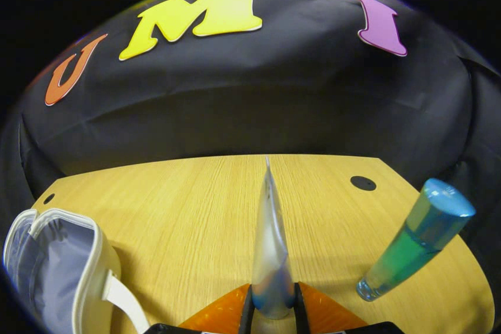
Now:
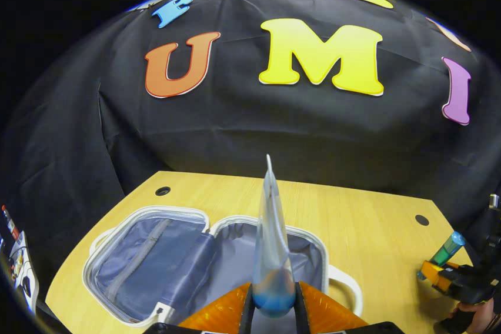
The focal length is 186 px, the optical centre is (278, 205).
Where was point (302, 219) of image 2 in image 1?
[144, 206]
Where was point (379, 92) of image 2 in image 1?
[256, 25]
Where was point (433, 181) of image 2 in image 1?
[372, 132]
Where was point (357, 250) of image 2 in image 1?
[206, 250]
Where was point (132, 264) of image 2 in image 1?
out of view
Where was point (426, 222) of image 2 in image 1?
[371, 186]
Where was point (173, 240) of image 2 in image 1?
out of view
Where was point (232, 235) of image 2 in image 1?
[61, 236]
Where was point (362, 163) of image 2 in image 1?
[245, 116]
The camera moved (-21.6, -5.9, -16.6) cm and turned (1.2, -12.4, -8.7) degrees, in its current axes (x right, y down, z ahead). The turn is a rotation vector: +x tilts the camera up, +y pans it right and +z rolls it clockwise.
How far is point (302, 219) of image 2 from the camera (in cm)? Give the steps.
Match in image 1: (144, 206)
Lens distortion: too large to triangulate
Depth ≈ 45.2 cm
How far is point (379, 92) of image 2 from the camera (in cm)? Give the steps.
Match in image 1: (256, 25)
Lens distortion: too large to triangulate
Depth ≈ 36.1 cm
